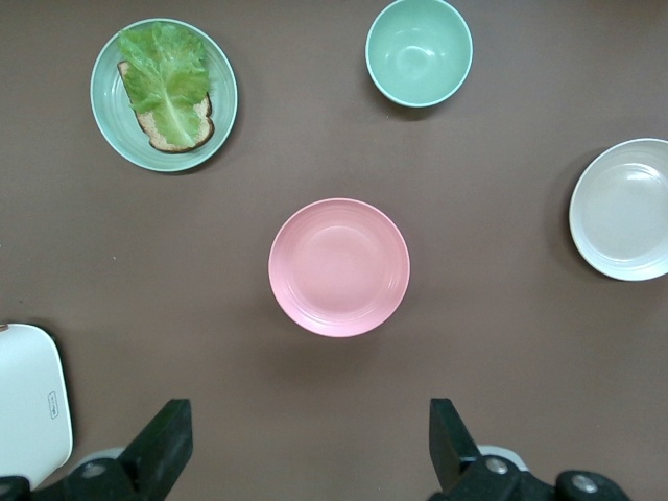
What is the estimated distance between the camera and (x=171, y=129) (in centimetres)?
54.3

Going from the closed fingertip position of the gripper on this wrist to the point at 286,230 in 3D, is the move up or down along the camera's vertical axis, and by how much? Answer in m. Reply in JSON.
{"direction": "up", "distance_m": 0.097}

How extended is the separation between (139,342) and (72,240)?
18.0 centimetres

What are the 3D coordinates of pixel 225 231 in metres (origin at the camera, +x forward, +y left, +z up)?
(0.587, 0.162, 0.035)

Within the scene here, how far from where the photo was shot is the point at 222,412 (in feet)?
2.036

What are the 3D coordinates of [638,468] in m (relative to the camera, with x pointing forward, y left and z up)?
(0.621, -0.464, -0.329)

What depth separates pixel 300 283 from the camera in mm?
592

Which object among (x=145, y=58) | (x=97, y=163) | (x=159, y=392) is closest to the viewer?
(x=145, y=58)

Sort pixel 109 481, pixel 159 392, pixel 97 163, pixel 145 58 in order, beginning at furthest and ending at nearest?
pixel 159 392, pixel 97 163, pixel 145 58, pixel 109 481

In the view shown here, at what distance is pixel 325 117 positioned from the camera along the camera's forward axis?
566 millimetres

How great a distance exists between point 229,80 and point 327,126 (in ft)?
0.480

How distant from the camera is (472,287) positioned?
592 millimetres

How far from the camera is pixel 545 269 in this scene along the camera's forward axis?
58.7cm

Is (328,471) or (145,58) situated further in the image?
(328,471)

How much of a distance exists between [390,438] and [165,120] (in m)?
0.567

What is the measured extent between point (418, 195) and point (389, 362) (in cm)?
25.1

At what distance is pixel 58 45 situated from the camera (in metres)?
0.558

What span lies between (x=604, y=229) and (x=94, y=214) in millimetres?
735

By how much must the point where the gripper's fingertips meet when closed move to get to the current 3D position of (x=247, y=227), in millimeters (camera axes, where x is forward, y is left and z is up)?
(422, 119, 103)

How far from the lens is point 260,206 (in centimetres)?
58.3

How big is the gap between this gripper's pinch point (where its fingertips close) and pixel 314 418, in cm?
49.3

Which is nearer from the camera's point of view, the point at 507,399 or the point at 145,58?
the point at 145,58

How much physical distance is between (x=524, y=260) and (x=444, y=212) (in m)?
0.138

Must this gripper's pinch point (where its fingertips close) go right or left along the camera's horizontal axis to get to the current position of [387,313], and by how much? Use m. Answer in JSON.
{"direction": "right", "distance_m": 0.081}

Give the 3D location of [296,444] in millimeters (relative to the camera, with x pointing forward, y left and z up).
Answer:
(625, 63, -293)

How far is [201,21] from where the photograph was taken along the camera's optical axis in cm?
55.3
